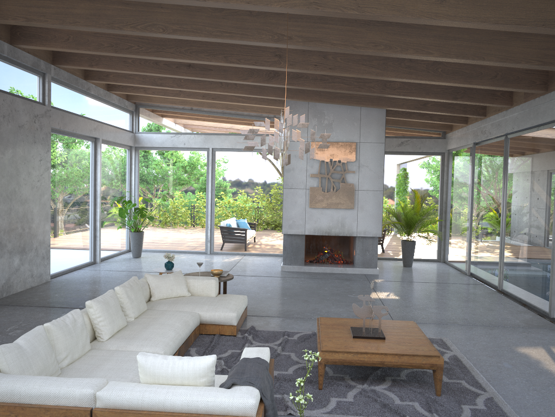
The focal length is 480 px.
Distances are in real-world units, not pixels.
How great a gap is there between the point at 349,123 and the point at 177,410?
784 centimetres

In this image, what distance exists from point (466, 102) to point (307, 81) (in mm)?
2647

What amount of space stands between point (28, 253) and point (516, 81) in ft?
25.6

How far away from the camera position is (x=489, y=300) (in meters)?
7.72

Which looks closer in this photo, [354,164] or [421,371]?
[421,371]

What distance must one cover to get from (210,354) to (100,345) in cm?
113

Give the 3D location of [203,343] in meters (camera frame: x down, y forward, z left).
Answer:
(1.47, 5.22, 0.80)

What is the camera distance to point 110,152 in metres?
11.1

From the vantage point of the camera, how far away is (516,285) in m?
7.84

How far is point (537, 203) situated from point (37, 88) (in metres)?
8.17

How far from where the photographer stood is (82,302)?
22.8 ft

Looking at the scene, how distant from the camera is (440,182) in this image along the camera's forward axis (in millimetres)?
11753

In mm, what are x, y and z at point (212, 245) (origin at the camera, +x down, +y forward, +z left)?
(943, 12213, 1646)

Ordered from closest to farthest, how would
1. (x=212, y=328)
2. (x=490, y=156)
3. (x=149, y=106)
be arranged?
1. (x=212, y=328)
2. (x=490, y=156)
3. (x=149, y=106)

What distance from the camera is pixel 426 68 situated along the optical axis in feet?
22.1

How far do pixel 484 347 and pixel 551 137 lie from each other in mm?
3360

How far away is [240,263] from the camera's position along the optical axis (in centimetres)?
1082

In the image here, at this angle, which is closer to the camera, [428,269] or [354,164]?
[354,164]

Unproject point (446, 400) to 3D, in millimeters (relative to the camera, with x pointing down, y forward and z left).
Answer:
(1578, 3960, -1391)

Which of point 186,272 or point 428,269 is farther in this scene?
point 428,269

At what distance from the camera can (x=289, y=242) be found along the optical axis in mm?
10081

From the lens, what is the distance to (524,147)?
7.68 meters

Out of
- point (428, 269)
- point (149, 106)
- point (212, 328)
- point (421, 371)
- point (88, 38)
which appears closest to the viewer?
point (421, 371)
